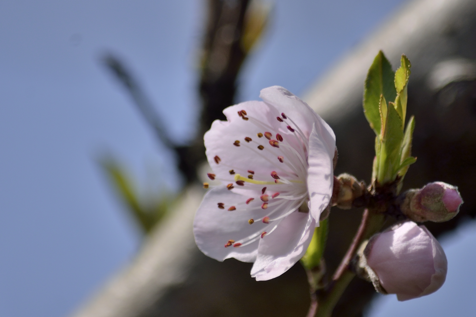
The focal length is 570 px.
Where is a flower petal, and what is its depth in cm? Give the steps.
Location: (319, 175)
Edges: (314, 128), (318, 225)
Size in the image = √((318 − 314)² + (225 − 128)²) = 97 px
True size ≈ 1.5 cm
Distance from the camera = focal length × true size / size in the image = 570 × 1.5 / 97 = 8.8 cm
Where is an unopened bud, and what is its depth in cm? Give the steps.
Location: (404, 261)
Edges: (360, 254), (447, 268)
Size in the image = √((447 − 360)² + (268 − 254)²) = 88 px
True size ≈ 1.3 cm
Distance from the camera = focal length × true size / size in the image = 570 × 1.3 / 88 = 8.4 cm
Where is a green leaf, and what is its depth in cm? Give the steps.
Location: (377, 89)
Edges: (375, 133), (382, 52)
Size in the image = √((382 − 375)² + (133 − 52)²) = 81 px
True size ≈ 1.4 cm
Distance from the camera = focal length × true size / size in the image = 570 × 1.4 / 81 = 9.9 cm
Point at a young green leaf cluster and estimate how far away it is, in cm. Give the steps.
Location: (389, 118)
Edges: (381, 51), (398, 188)
Size in the image = √((398 − 381)² + (188 − 51)²) = 138 px
True size ≈ 2.3 cm
Distance from the camera = focal length × true size / size in the image = 570 × 2.3 / 138 = 9.5 cm
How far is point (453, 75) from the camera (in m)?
0.133
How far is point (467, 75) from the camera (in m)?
0.132
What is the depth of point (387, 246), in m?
0.088
